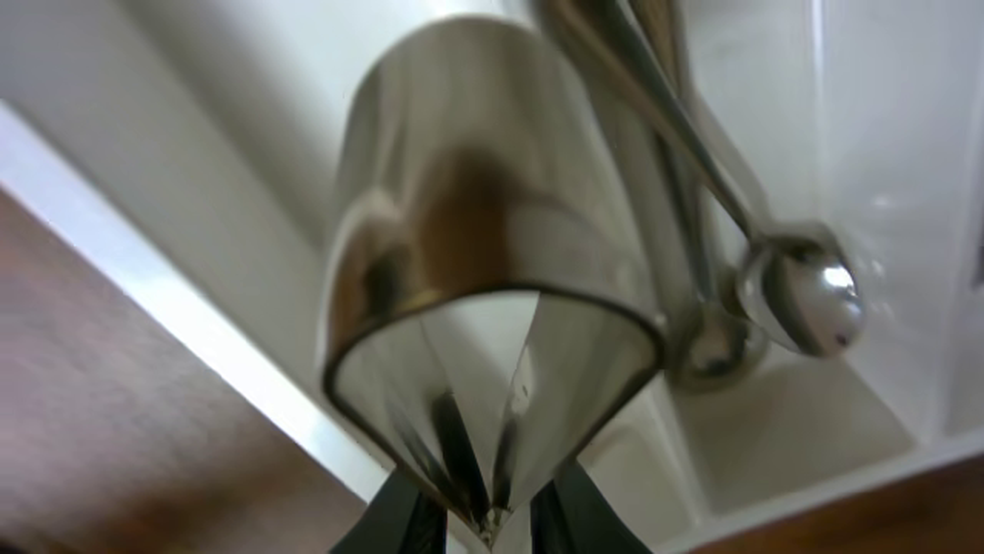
State the distance between the gripper fingertips and the spoon near x=797, y=294. 15.4 cm
